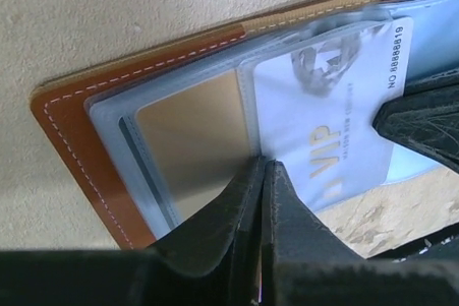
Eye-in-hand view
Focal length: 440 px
Input: Depth reading at the white card located at 324,85?
Output: roughly 14.0 cm
Input: distance left right from fingers to the white card located at 324,85?
Output: right: 2.0 cm
Input: How far across, left or right, is the brown card holder located at 57,101 from the jaws?
Output: left: 5.0 cm
